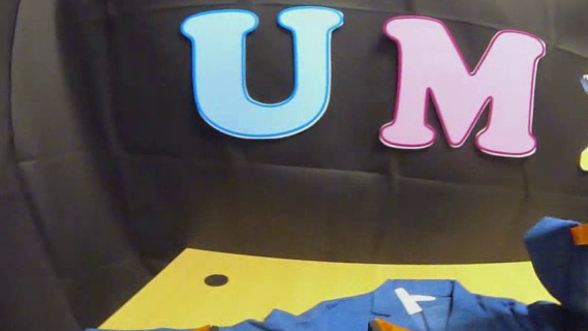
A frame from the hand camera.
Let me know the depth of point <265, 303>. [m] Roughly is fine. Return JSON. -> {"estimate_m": 0.58}
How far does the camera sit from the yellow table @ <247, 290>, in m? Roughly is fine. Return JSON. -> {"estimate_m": 0.62}
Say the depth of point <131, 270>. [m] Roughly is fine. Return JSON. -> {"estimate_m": 0.80}
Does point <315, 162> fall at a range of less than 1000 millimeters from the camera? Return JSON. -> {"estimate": true}
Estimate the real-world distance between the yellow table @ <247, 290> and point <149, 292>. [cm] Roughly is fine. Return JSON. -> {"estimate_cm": 21}
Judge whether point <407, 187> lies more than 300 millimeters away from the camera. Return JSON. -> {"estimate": true}
